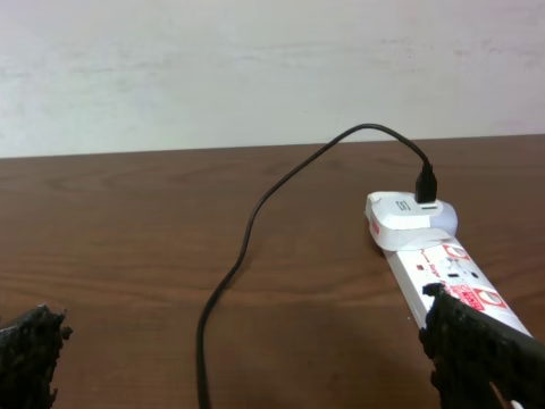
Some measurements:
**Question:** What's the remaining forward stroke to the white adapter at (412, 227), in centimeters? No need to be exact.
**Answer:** 21

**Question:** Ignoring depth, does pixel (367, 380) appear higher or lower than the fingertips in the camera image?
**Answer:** lower

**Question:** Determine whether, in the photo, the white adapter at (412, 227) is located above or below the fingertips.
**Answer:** above

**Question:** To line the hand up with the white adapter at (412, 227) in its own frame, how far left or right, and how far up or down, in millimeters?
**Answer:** right: 156; down: 82

